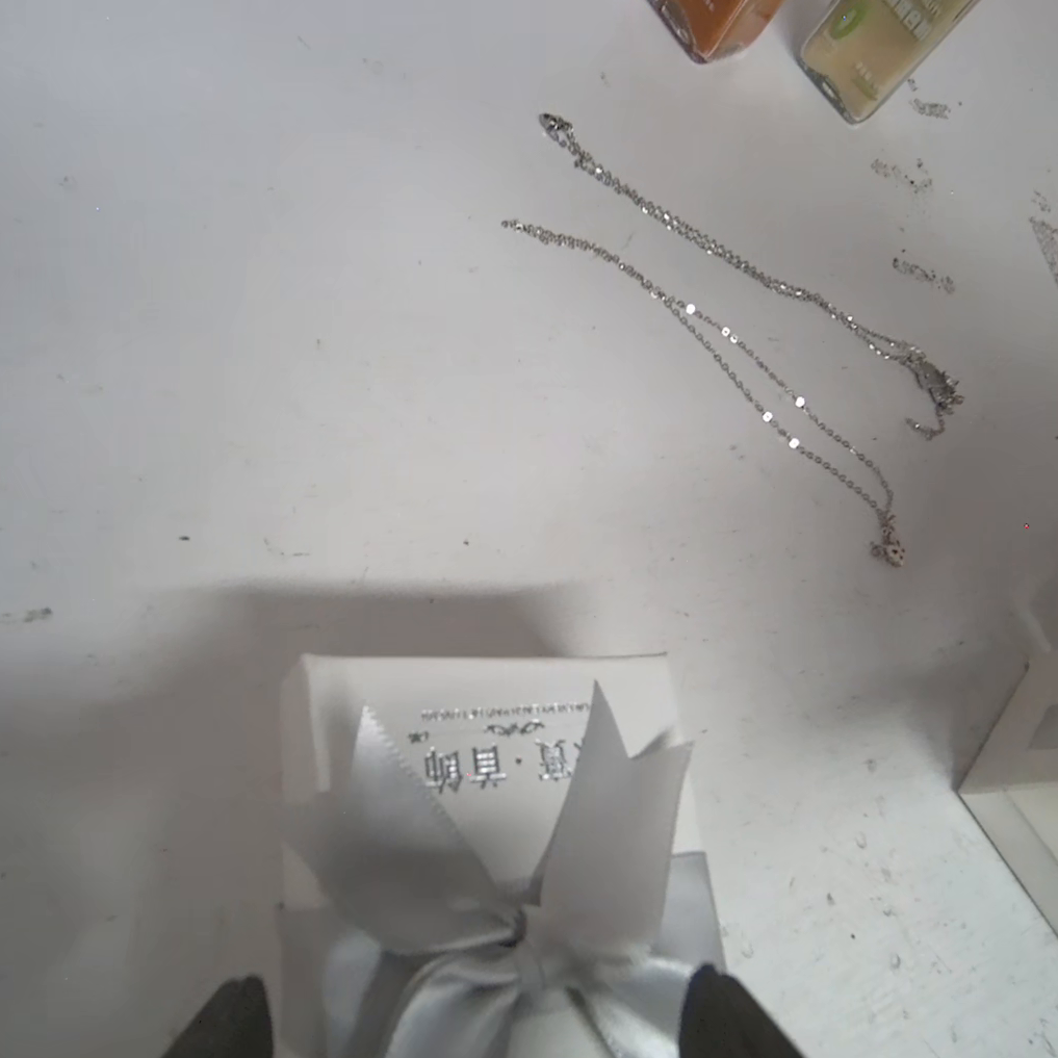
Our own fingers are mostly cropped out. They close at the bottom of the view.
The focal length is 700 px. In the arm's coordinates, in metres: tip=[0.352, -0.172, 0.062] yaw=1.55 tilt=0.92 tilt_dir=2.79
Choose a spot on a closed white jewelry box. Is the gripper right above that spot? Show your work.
Closed white jewelry box: pixel (485, 737)
Where the gripper would land: (454, 1000)
Offset right in the picture ≈ 0.006 m
Offset up in the picture ≈ 0.037 m
Picture right, in the arm's axes = (cos(yaw), sin(yaw)) = (cos(1.55), sin(1.55)) = (0.021, 1.000)
Picture up, in the arm's axes = (-sin(yaw), cos(yaw)) = (-1.000, 0.021)
Move = offset right * picture right + offset up * picture up = 0.006 * (0.021, 1.000) + 0.037 * (-1.000, 0.021) = (-0.037, 0.007) m
Goal = tip + move = (0.352, -0.172) + (-0.037, 0.007) = (0.315, -0.165) m
Length of the move = sqrt((-0.037)^2 + 0.007^2) = 0.038 m
Lined up (within 0.02 m)? 0.038 >= 0.02, so no
